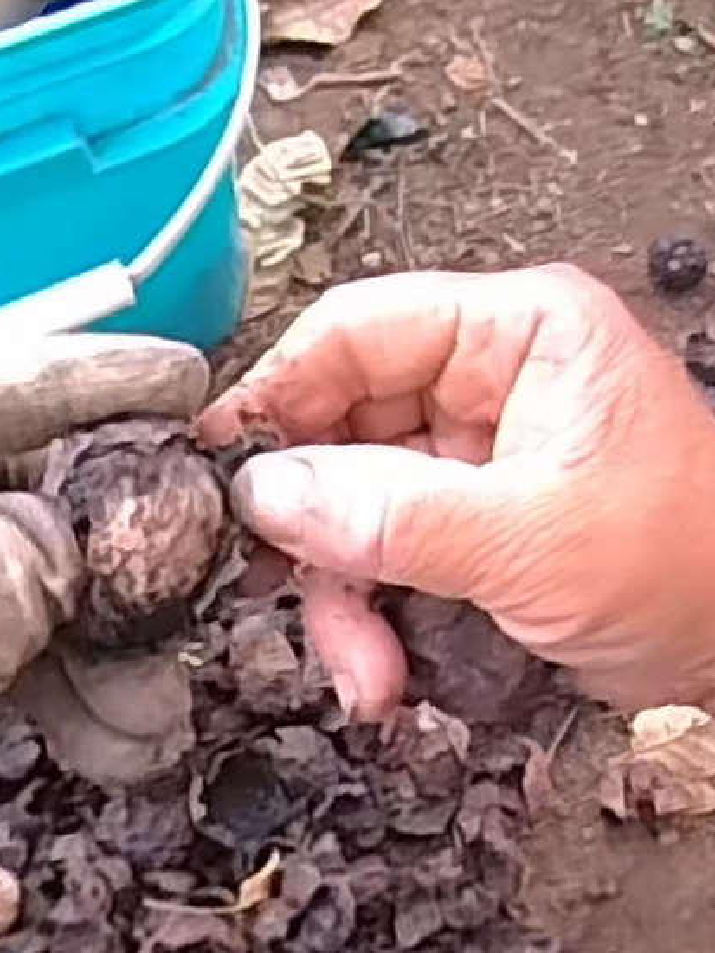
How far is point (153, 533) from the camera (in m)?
0.223
